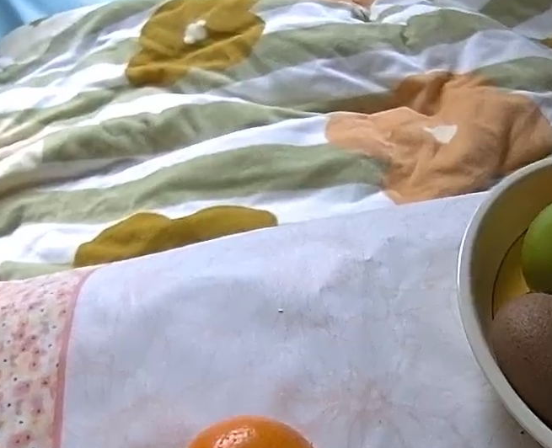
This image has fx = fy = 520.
Between the spot at (x=312, y=321) and the spot at (x=478, y=60), the one that comes first in depth is the spot at (x=312, y=321).
The spot at (x=170, y=418) is at a depth of 231 mm.
The spot at (x=353, y=162) and the spot at (x=113, y=383) differ in depth, and the closer of them is the spot at (x=113, y=383).
The actual distance between the spot at (x=170, y=418) and the spot at (x=312, y=321) is close to 84 mm.
Seen from the camera, the spot at (x=492, y=200) lies at a depth of 241 mm.
Along the camera's viewing axis, the spot at (x=213, y=201) is 599 mm out.
